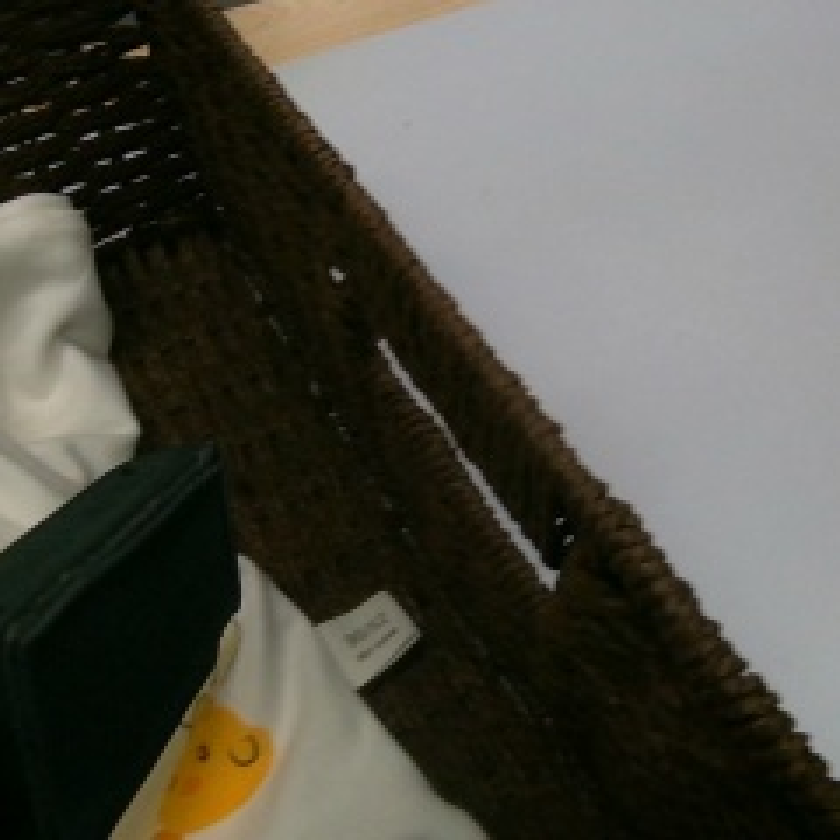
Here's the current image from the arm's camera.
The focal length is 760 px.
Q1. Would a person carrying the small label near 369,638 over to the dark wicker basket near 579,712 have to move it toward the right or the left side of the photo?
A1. right

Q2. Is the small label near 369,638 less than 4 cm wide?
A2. yes

